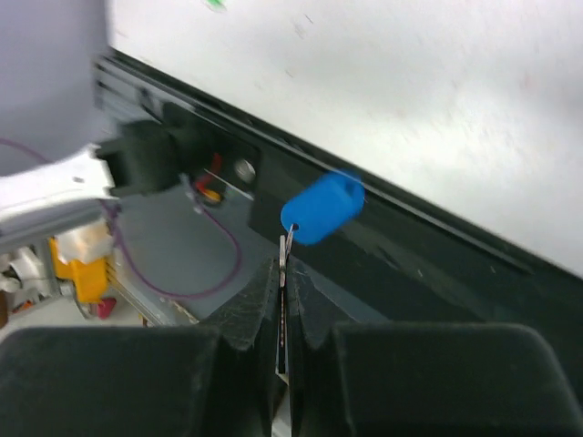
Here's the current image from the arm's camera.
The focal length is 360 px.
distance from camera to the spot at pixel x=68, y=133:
644 mm
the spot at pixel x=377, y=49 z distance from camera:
331 mm
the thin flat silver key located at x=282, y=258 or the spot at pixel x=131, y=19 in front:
The thin flat silver key located at x=282, y=258
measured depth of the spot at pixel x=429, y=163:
338 mm
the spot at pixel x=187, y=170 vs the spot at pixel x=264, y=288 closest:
The spot at pixel x=264, y=288
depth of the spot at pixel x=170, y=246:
689 mm
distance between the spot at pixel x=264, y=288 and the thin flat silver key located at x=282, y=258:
34 mm
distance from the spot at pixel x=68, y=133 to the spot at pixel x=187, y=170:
329 mm
